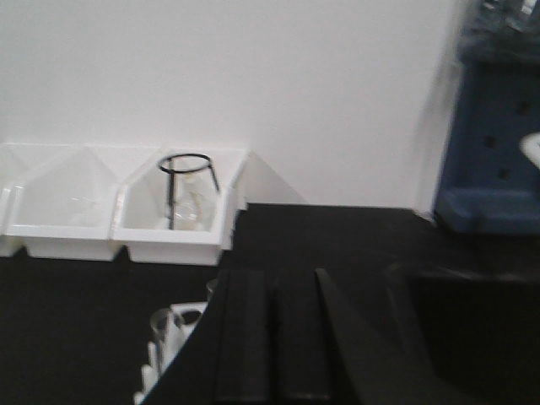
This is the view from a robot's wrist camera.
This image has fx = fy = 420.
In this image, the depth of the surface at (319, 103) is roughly 71.4 centimetres.
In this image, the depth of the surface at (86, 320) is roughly 51.8 centimetres.
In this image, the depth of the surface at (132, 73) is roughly 72.5 centimetres.
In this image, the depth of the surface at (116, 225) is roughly 58.9 centimetres.
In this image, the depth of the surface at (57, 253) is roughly 63.1 centimetres.
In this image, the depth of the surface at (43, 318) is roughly 52.1 centimetres.
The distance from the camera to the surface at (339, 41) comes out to 67.1 centimetres.
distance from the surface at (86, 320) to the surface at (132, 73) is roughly 41.5 centimetres
